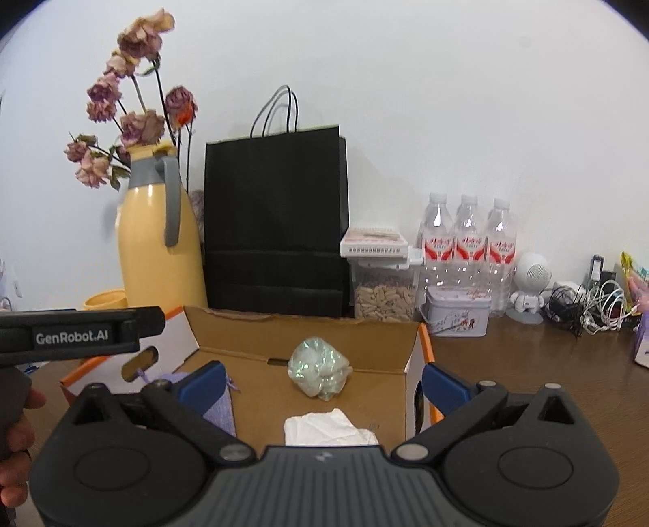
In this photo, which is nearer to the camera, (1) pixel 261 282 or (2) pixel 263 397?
(2) pixel 263 397

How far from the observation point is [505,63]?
0.40m

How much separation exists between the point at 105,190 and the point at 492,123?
972mm

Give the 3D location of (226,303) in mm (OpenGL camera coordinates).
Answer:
(-185, -20, -544)

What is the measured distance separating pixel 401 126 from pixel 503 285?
0.35 metres

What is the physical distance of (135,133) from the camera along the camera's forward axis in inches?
14.67

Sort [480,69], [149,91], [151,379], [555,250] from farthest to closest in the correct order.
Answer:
[149,91] → [555,250] → [480,69] → [151,379]

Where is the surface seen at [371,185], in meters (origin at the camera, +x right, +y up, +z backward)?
(0.087, 0.203, -0.543)

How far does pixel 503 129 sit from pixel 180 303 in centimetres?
66.0

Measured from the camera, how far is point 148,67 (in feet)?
1.70

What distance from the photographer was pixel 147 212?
0.37 m

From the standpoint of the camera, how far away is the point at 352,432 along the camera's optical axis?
25.2 centimetres

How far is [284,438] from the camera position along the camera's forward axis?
0.26m

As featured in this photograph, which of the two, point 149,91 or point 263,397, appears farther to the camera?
point 149,91

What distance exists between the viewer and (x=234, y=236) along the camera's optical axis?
19.99 inches

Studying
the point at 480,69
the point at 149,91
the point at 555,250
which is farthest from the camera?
the point at 149,91

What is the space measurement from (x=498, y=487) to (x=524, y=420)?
0.094ft

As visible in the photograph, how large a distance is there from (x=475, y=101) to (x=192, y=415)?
0.64 meters

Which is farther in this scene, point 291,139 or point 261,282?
point 261,282

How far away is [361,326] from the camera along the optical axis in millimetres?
350

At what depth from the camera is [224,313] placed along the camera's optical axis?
0.39 m

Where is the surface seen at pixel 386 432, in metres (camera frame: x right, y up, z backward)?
(0.059, -0.135, -0.266)

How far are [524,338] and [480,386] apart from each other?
0.45m
